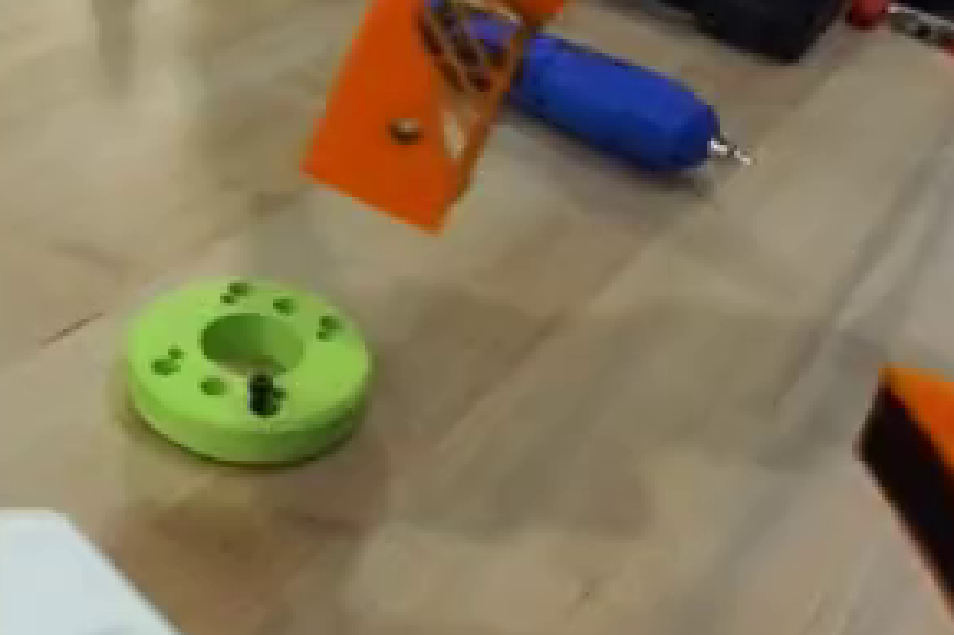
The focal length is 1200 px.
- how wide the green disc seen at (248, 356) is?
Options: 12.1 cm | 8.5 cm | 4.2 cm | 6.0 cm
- 8.5 cm
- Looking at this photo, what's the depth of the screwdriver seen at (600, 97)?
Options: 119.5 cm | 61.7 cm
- 61.7 cm
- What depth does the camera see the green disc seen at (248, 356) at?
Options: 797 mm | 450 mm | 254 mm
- 450 mm
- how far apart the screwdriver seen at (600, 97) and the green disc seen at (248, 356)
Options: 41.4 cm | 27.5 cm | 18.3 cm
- 27.5 cm
